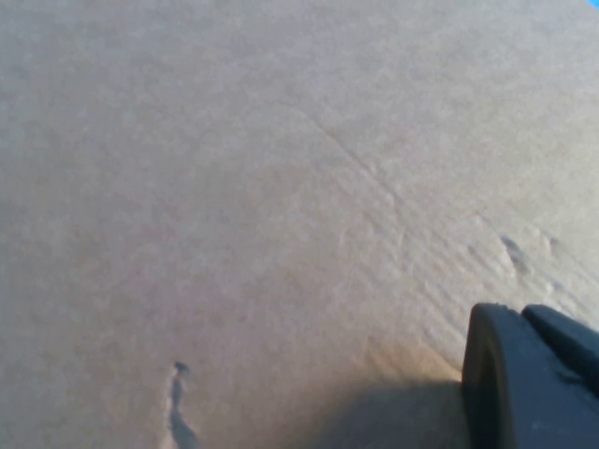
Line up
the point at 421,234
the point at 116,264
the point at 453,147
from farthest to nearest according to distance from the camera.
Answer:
the point at 453,147, the point at 421,234, the point at 116,264

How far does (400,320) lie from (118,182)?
7.5 cm

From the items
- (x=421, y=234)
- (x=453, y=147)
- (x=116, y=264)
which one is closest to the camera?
(x=116, y=264)

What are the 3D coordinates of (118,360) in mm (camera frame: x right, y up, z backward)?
(-35, -26, -113)

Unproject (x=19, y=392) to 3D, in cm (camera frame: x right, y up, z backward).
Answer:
(-5.1, -3.0, -10.6)

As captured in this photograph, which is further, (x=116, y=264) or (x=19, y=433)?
(x=116, y=264)

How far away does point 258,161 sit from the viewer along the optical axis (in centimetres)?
15.3

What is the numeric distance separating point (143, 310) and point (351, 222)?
57 millimetres

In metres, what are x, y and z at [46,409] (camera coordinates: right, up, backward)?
(-0.046, -0.033, -0.106)

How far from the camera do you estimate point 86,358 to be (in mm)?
112

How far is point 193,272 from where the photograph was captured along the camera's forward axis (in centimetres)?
12.8

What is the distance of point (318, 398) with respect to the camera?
0.117 metres

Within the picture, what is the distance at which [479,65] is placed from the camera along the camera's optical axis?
20.2 cm

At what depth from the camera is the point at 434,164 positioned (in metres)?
0.167

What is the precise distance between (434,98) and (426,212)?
0.050 metres

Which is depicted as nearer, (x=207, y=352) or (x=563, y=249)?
(x=207, y=352)

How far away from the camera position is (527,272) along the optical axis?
0.491ft

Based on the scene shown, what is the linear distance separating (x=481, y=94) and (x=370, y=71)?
0.128 ft

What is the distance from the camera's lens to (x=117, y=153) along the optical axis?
0.144 m

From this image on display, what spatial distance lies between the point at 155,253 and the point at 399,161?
7.6 centimetres

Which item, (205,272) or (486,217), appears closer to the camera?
(205,272)

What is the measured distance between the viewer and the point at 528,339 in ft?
0.331

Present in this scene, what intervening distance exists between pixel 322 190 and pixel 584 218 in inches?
3.11
